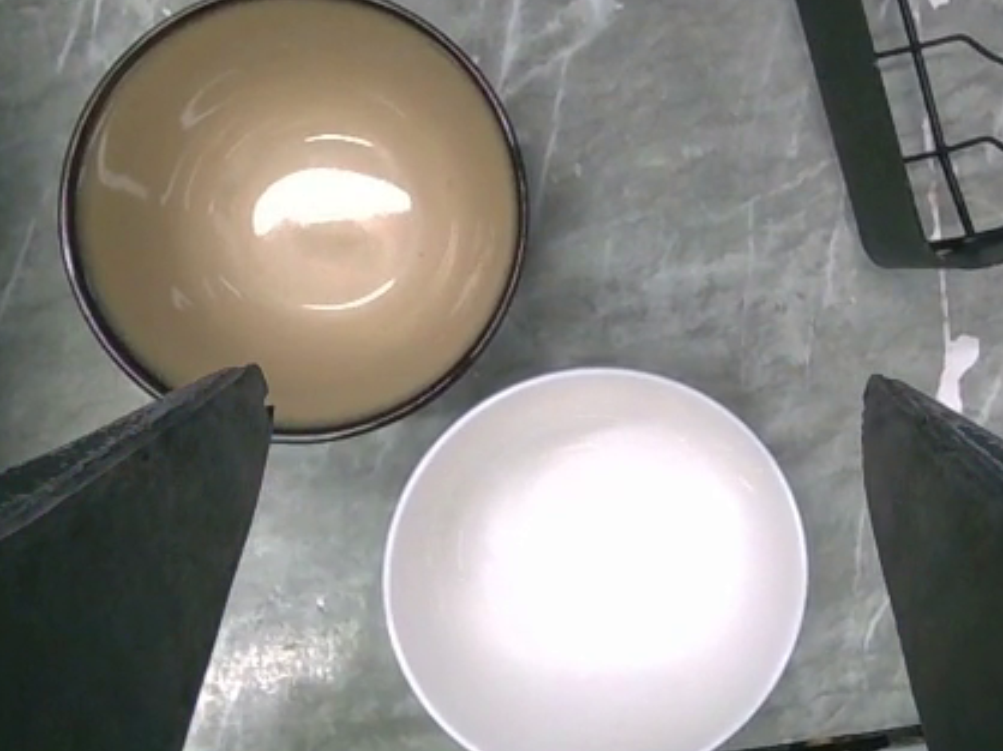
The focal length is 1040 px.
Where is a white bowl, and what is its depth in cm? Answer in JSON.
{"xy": [596, 574], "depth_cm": 34.2}
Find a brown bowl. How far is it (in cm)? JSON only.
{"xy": [289, 205], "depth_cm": 33.1}
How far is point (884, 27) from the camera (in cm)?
36.4
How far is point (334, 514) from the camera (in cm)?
34.3
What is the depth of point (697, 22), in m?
0.36
